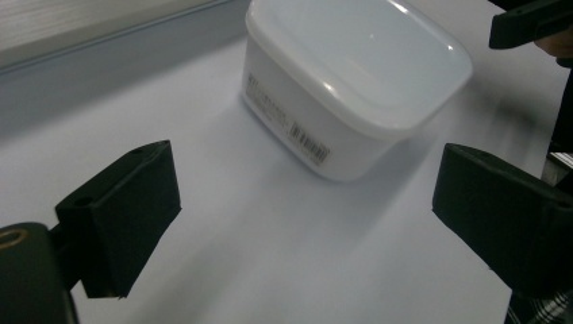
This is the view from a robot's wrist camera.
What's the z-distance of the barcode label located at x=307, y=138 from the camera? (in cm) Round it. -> 17 cm.
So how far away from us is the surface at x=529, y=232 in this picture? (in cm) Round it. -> 7 cm.
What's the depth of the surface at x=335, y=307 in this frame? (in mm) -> 147 mm.
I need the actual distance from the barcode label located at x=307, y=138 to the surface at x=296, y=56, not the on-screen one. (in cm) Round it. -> 5 cm.
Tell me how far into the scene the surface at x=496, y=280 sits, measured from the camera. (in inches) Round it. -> 7 in.
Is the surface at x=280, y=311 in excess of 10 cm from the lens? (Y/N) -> Y.
